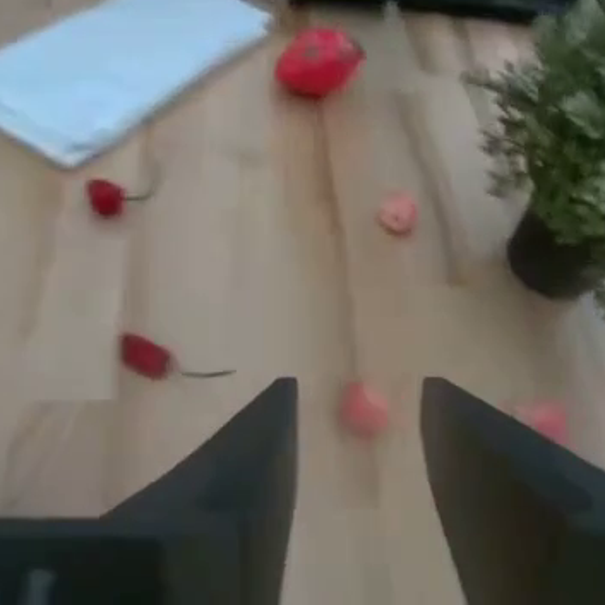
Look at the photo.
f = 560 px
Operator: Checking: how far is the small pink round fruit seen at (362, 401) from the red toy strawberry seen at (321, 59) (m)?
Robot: 0.271
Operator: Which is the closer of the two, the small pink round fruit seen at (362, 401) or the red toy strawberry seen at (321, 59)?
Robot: small pink round fruit
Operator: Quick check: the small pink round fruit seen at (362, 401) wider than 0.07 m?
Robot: No.
